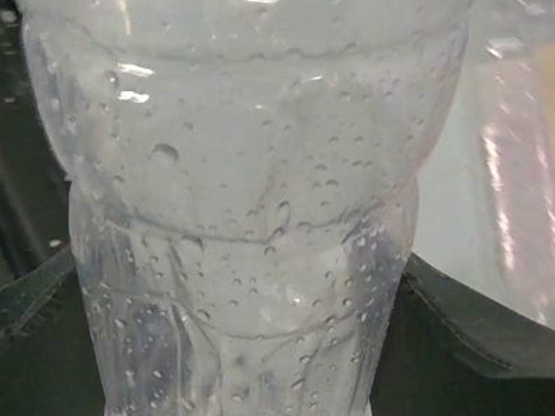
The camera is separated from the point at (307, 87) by 3 inches.
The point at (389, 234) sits 4 inches from the camera.
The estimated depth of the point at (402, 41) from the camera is 3 inches.
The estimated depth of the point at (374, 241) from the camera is 4 inches.
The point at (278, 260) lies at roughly 3 inches from the camera.
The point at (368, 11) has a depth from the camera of 3 inches.
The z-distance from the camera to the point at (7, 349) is 3 inches.
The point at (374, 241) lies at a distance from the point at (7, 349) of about 2 inches.
